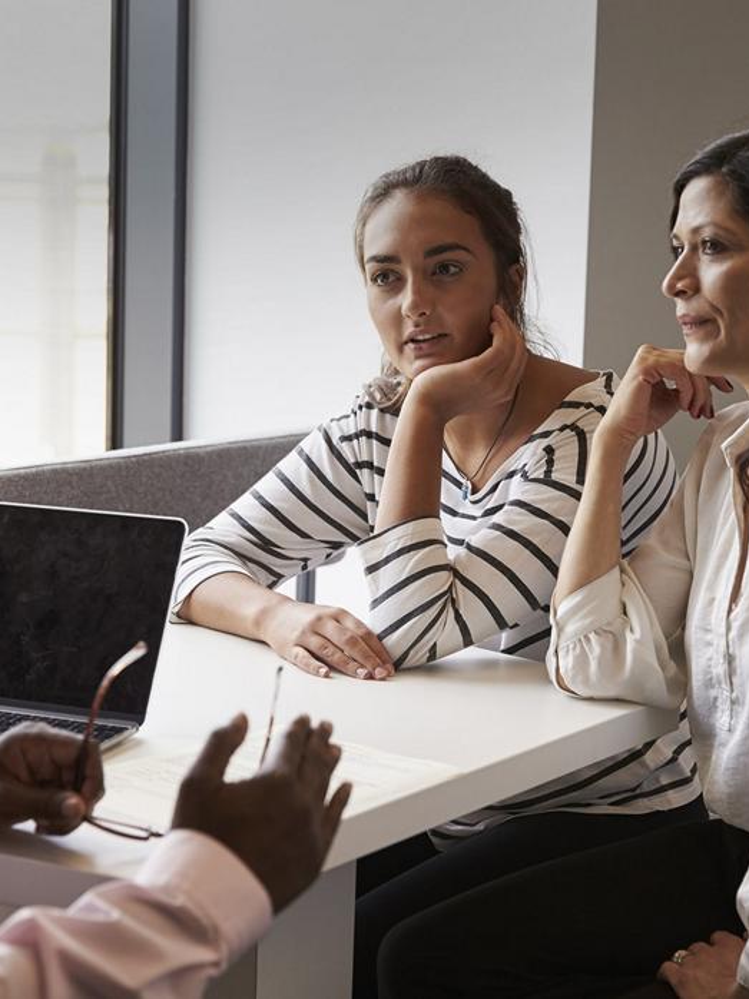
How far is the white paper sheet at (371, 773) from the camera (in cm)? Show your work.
Opposite edges: (105, 773), (451, 773)
True size: about 26.4 cm
Size in the image = 451 - 105 = 346 px
Focal length: about 1600 px
Depth = focal length * true size / size in the image = 1600 * 26.4 / 346 = 122.1 cm
